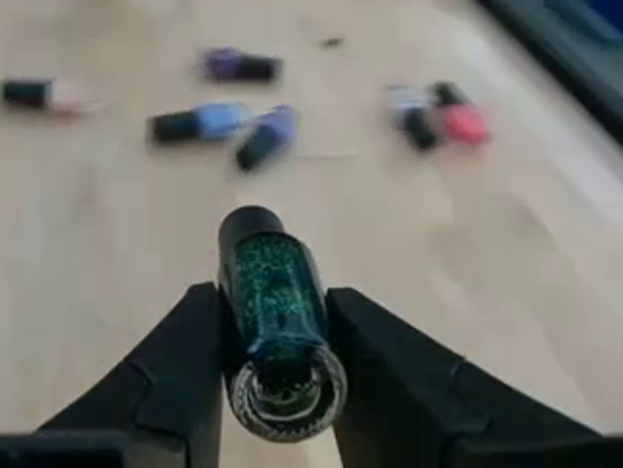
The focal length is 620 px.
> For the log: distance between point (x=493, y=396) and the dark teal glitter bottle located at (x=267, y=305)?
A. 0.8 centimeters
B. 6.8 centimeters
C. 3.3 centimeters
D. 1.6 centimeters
C
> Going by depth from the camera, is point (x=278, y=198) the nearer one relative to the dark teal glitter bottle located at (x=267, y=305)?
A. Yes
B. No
B
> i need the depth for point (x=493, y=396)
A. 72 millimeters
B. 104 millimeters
A
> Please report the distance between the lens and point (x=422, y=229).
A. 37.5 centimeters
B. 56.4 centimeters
A
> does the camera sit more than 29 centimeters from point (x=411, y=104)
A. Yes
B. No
A
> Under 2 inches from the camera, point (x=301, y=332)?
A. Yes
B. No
B
